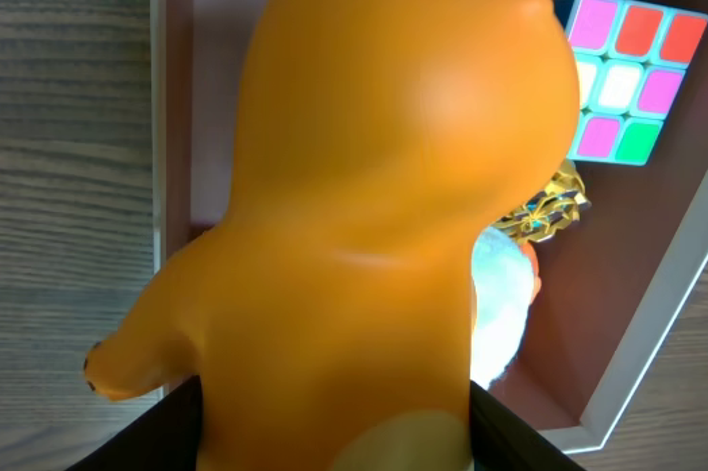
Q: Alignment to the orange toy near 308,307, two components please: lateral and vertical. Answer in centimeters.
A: 0.3 to the left / 2.9 up
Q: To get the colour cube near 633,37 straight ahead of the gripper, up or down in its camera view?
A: up
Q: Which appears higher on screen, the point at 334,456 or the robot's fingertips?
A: the robot's fingertips
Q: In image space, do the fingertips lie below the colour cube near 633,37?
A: yes
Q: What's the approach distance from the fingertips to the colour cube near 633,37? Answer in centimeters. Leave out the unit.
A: 9.9
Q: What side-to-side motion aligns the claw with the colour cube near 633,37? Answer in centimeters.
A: 10.6 to the right
